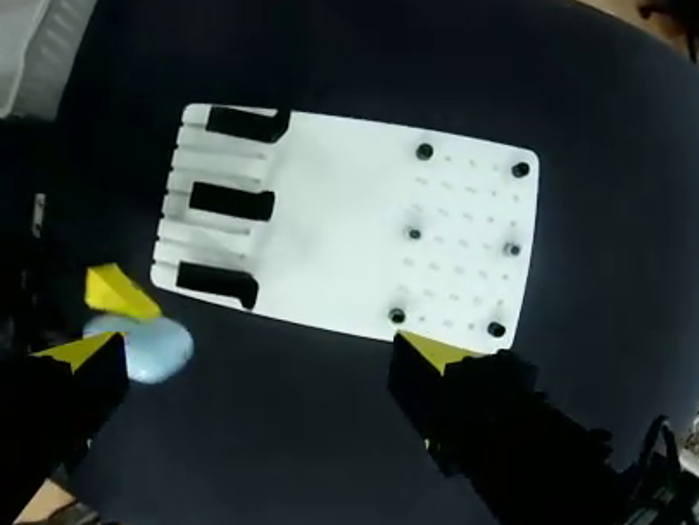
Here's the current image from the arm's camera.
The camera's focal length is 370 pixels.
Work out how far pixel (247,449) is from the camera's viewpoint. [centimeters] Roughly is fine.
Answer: 28 centimeters
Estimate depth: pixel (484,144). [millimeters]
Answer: 261 millimeters
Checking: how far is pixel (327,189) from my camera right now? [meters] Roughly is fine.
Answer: 0.27 meters
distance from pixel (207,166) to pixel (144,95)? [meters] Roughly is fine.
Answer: 0.11 meters
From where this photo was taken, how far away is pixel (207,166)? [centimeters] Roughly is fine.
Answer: 27 centimeters
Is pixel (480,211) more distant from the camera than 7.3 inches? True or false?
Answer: true
